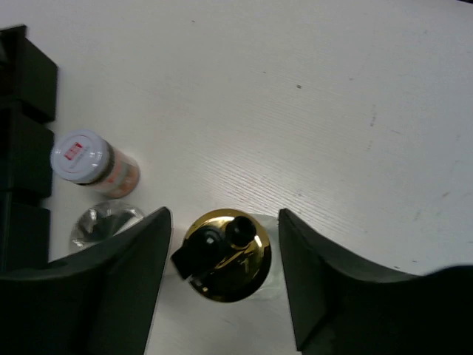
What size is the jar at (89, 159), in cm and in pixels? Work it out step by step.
Real size ≈ 10.8 cm
Edge pixels: (54, 145), (138, 179)
Apparent size = √((138 - 54)² + (179 - 145)²) = 91 px
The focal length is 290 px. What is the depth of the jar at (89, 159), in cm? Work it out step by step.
Depth = focal length · real size / apparent size = 290 · 10.8 / 91 = 34.4 cm
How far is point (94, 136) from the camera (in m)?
0.322
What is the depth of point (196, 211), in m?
0.383
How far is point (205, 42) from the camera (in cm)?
45.0
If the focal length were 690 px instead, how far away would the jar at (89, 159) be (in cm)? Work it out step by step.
Depth = focal length · real size / apparent size = 690 · 10.8 / 91 = 81.9 cm
